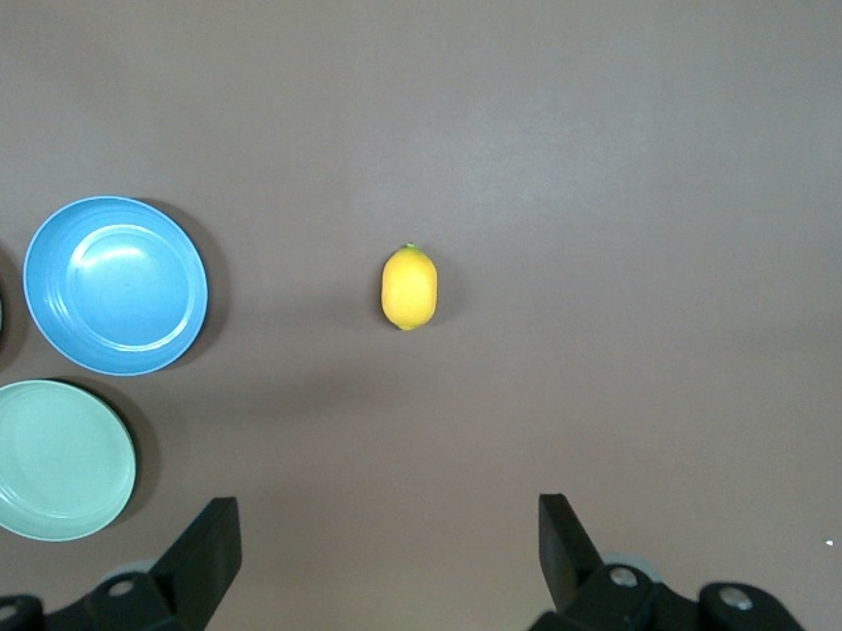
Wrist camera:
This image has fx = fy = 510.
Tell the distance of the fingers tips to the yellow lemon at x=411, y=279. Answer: 14.8 in
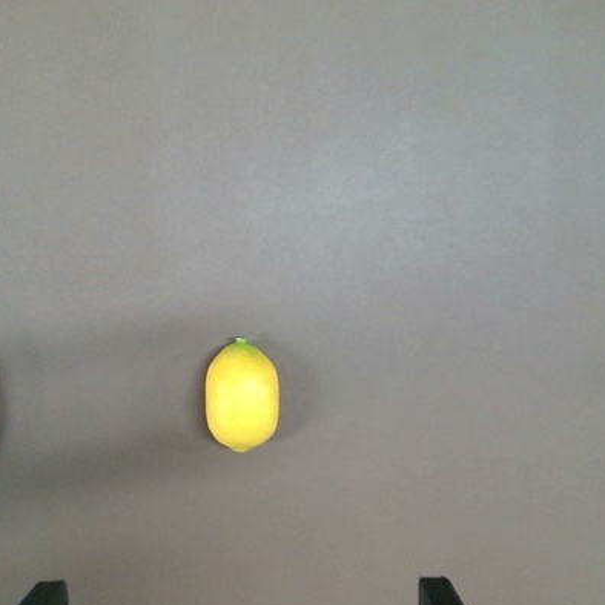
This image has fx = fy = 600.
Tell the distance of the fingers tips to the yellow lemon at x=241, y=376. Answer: 12.0 in
